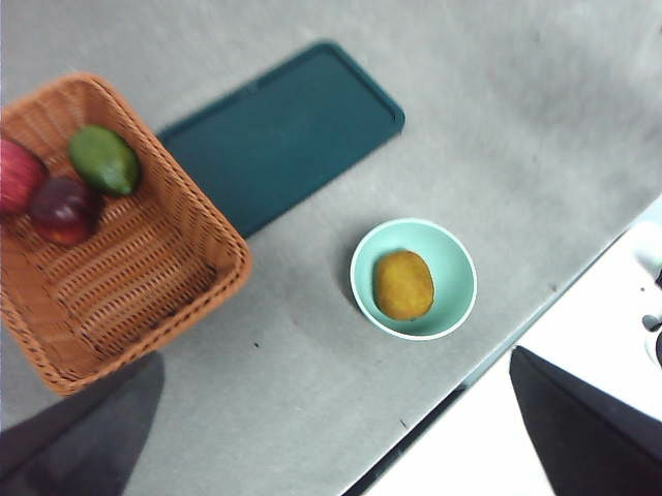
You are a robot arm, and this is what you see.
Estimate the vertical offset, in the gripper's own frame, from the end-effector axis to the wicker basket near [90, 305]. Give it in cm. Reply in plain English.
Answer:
For the arm to point straight at the wicker basket near [90, 305], its up/down shift in the end effector's frame is 14 cm down.
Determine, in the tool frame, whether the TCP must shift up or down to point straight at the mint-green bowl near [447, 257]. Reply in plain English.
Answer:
In the gripper's own frame, pointing straight at the mint-green bowl near [447, 257] requires the gripper to move down.
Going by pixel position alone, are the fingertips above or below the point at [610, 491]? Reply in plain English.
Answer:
In the photo, the fingertips are above the point at [610, 491].
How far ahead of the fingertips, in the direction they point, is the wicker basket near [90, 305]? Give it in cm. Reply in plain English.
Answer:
Moving straight along its axis, the tool tip reaches the level of the wicker basket near [90, 305] after 30 cm.
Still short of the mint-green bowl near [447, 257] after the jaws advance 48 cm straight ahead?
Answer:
No
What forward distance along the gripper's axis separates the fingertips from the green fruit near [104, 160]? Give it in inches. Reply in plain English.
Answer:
The along-axis distance from the fingertips to the green fruit near [104, 160] works out to 14 in.
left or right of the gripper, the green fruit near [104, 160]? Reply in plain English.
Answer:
The green fruit near [104, 160] lies to the gripper's left.
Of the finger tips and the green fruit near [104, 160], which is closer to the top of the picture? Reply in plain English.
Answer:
The green fruit near [104, 160] is closer to the top edge than the finger tips.
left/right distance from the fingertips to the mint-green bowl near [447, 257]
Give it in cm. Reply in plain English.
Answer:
The lateral shift required before the jaws line up with the mint-green bowl near [447, 257] is 11 cm to the right.
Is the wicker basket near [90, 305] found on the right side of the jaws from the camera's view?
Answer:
No
